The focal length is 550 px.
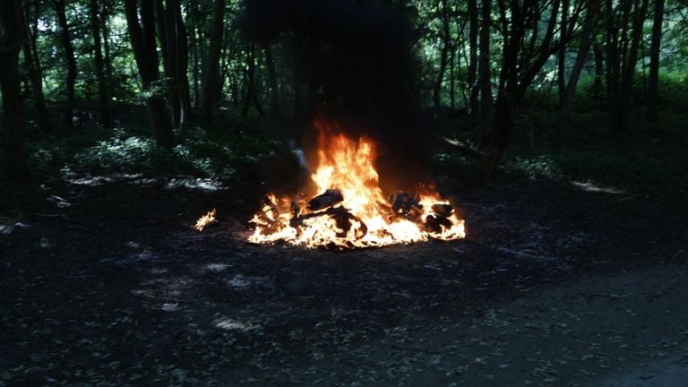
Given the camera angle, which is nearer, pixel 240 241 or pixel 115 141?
pixel 240 241

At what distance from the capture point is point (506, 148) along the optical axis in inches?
664

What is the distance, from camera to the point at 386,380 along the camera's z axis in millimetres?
4586

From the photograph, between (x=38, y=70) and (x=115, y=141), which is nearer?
(x=38, y=70)

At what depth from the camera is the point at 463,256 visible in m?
7.95

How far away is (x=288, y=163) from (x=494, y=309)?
638 cm

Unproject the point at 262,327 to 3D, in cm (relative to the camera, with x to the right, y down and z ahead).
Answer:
(-85, 140, 572)

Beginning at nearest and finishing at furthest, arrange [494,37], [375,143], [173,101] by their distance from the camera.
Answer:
[375,143] < [173,101] < [494,37]

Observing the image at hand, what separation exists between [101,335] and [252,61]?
643 inches

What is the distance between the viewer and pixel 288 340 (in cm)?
542

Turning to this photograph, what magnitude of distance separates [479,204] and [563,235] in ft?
8.40

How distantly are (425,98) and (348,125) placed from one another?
2.11 meters

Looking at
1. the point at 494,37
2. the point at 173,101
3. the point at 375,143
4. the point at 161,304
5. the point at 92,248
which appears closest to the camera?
the point at 161,304

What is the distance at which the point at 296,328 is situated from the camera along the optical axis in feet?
18.7

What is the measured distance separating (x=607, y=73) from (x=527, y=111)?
562cm

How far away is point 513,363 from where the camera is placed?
4.80 metres

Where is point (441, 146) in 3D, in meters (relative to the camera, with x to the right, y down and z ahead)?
(2.08, -1.01, 11.70)

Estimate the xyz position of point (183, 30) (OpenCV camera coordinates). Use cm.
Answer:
(-555, -564, 1889)

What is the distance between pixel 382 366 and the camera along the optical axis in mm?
4820

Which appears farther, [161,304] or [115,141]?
[115,141]

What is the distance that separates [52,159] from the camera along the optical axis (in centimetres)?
1327

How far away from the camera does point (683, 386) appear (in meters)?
4.25

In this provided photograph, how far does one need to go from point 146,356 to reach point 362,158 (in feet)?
18.9
